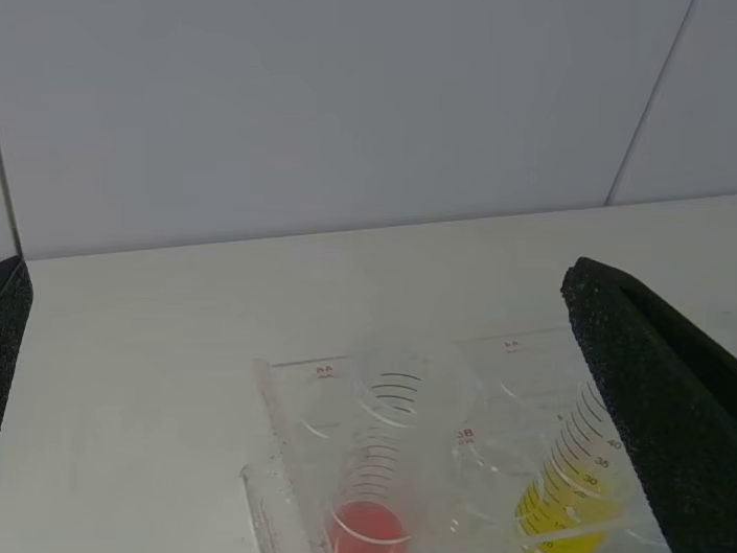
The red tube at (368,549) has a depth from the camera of 23.0 centimeters.
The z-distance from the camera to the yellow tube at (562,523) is 23.6 centimeters.
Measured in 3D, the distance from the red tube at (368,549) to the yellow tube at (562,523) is 6.5 centimeters.
